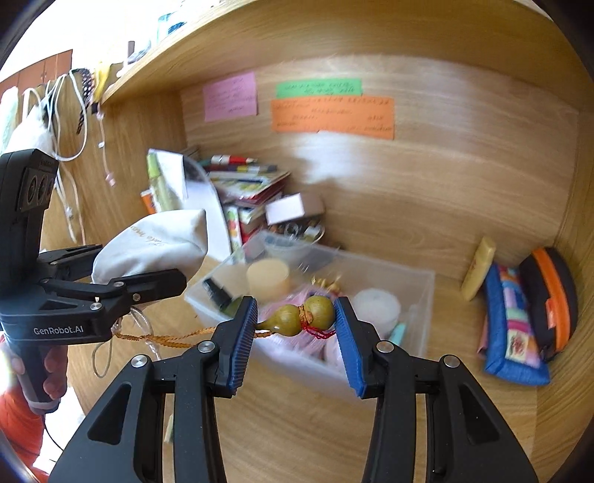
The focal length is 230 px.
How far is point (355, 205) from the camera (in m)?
0.367
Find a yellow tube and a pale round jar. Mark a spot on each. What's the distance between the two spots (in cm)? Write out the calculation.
Yellow tube: at (479, 268), depth: about 25.0 cm
Pale round jar: at (267, 277), depth: about 27.1 cm
Difference across the image: about 29.8 cm
Depth difference = 27.1 - 25.0 = 2.1 cm
Straight-line distance = sqrt(difference across the image^2 + depth difference^2) = sqrt(29.8^2 + 2.1^2) = 29.9 cm
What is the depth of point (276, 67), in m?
0.295
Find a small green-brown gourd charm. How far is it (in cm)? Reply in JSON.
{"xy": [302, 316], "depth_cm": 10.8}
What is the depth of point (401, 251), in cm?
36.0
